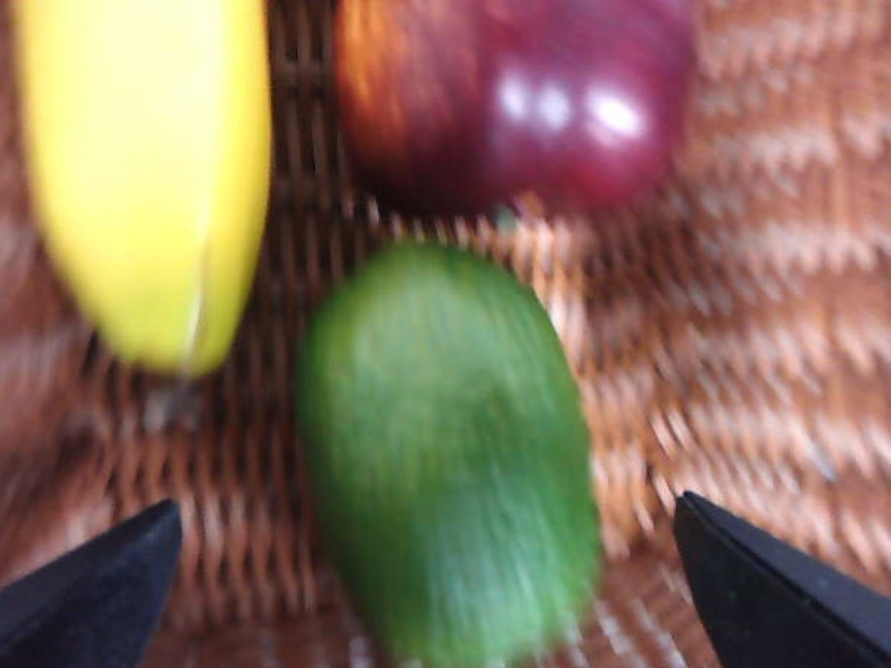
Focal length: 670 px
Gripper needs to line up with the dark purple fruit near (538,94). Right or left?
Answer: right
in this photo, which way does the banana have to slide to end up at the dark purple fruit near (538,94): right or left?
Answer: right
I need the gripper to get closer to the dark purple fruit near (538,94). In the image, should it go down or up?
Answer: up
